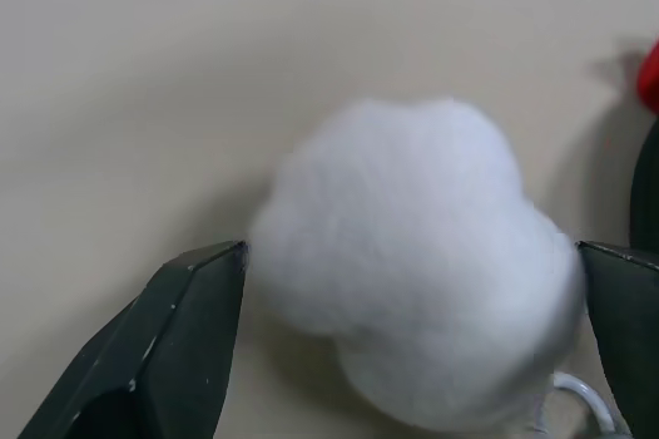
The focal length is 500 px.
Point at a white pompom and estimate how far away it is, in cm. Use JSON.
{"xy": [417, 270], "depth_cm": 7.9}
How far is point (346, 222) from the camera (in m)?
0.082
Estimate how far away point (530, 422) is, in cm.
10.7
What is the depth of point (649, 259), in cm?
8.5
